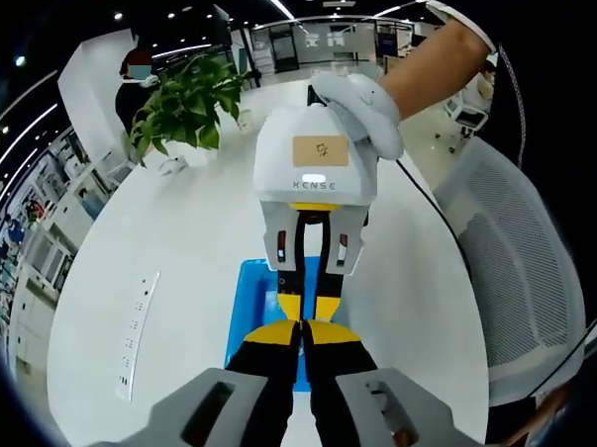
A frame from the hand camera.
Input: How far into the scene is the spot at (281, 58), counting from the camera? Answer in a sentence.
Output: The camera is separated from the spot at (281, 58) by 482.5 cm.
Input: Now find how far the spot at (222, 170) is from the spot at (299, 128). Answer in a sentence.
Output: Going straight from the spot at (299, 128) to the spot at (222, 170) covers 53.4 cm.
Input: the spot at (351, 168) or the spot at (401, 191) nearer to camera
Answer in a sentence.
Output: Looking at the spot at (351, 168) and the spot at (401, 191), what sits nearer the lens is the spot at (351, 168).
Input: Next, the distance between the spot at (351, 168) and the spot at (401, 191). Answer in a sentence.
Output: Taking depth into account, the spot at (351, 168) and the spot at (401, 191) are 36.6 cm apart.
Input: How far are the spot at (199, 297) and the spot at (281, 58) from each other? Answer in a sentence.
Output: Going straight from the spot at (199, 297) to the spot at (281, 58) covers 679.2 cm.
